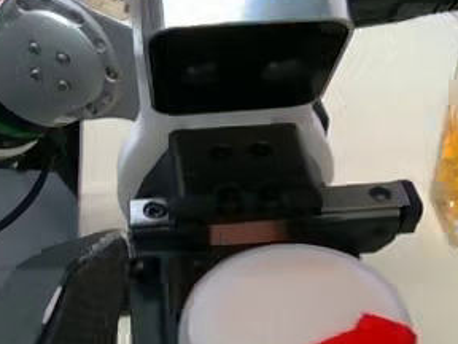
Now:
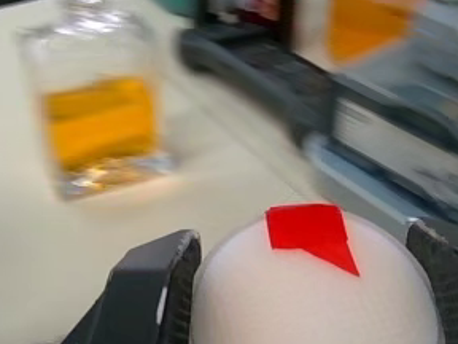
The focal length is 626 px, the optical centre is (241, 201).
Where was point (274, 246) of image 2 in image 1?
moved
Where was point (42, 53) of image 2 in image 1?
out of view
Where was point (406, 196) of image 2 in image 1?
out of view
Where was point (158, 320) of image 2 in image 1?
on the gripper
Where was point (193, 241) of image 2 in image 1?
on the gripper
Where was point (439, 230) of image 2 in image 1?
on the gripper
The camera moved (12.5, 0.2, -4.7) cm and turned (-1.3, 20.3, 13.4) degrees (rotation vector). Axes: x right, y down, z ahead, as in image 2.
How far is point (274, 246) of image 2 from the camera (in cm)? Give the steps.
Match in image 1: it moved, so can't triangulate
Depth by eye ≈ 9.3 cm
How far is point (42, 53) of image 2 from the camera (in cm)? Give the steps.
Match in image 1: out of view, so can't triangulate
Depth by eye ≈ 41.2 cm
